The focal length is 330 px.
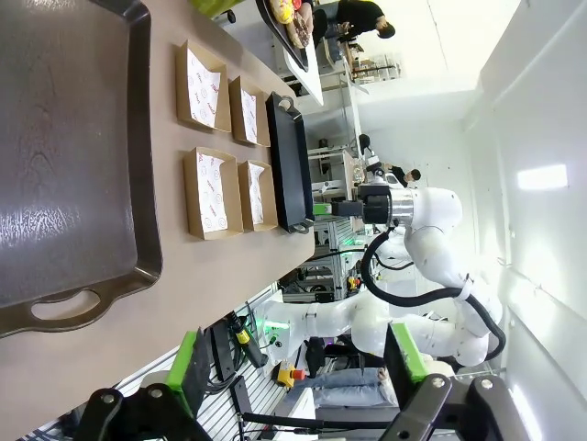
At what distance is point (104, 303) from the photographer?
29.6cm

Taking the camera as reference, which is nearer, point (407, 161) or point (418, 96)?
point (418, 96)

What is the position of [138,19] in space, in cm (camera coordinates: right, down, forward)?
(-21.7, -28.7, 36.7)

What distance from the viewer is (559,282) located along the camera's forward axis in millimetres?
1948

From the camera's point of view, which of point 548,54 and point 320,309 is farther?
point 548,54

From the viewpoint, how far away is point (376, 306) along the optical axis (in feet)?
3.192

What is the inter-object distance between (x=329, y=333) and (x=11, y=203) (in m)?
0.947

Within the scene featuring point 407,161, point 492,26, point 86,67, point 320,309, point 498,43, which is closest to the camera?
point 86,67

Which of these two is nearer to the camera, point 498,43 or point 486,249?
point 498,43

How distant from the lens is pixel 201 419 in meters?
0.662

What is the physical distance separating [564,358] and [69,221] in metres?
2.872

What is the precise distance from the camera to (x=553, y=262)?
6.736ft

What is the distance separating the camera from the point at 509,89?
2474 millimetres

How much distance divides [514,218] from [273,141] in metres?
3.007

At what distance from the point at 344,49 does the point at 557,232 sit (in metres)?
3.135

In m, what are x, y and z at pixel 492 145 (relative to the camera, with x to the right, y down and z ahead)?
(2.224, -0.884, 3.167)

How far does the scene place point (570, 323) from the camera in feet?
5.627

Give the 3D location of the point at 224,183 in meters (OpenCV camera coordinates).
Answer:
(-0.129, -0.079, 0.613)

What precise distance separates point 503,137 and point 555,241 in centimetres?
131.3

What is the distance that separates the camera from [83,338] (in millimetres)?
289

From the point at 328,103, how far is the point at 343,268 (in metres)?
2.496

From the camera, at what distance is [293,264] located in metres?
0.941

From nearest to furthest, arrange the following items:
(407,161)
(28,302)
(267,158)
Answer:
(28,302)
(267,158)
(407,161)
